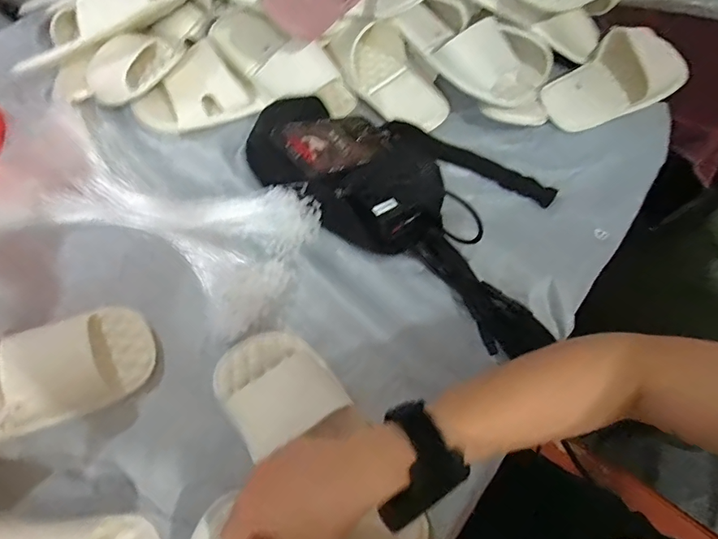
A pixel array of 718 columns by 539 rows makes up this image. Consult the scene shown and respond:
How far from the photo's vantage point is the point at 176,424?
41.7 cm

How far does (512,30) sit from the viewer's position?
63.2 cm

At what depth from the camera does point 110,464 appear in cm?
40.1

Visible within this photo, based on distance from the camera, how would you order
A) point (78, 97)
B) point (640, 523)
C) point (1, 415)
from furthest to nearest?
point (78, 97) > point (640, 523) > point (1, 415)

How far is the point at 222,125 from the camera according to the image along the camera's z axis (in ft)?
1.987

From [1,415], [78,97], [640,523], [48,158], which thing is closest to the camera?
[1,415]

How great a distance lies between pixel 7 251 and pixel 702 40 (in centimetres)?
103.9

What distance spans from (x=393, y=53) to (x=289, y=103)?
0.594 ft

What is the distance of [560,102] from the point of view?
0.606m

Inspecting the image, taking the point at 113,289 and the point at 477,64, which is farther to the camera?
the point at 477,64

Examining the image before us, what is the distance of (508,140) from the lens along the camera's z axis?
0.579 meters

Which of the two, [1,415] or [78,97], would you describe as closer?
[1,415]

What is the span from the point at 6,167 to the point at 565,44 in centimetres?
74.8

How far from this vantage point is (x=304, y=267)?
1.606 feet

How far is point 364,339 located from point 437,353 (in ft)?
0.233

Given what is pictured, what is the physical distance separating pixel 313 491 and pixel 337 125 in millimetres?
418

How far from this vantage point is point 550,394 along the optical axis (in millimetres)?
309

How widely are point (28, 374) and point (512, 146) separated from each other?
567 mm

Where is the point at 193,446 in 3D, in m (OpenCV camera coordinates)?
(-0.148, 0.159, 0.406)

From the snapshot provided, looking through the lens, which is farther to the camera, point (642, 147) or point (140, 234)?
point (642, 147)

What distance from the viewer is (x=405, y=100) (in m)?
0.615

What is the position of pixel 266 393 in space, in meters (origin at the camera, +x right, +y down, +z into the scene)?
(-0.083, 0.111, 0.406)

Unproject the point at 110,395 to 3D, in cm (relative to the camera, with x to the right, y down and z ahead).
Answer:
(-22.6, 11.5, 41.3)
